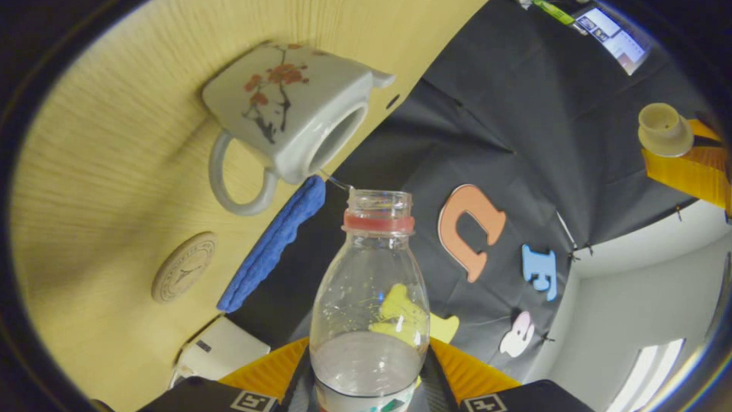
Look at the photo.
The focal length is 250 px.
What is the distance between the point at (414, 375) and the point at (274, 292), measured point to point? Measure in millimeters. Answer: 576
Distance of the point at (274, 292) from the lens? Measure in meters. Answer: 0.576
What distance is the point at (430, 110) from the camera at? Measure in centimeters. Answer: 90.9
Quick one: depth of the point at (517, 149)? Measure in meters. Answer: 0.887
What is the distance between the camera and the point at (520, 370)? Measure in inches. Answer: 29.4
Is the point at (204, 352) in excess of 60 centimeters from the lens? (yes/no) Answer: no
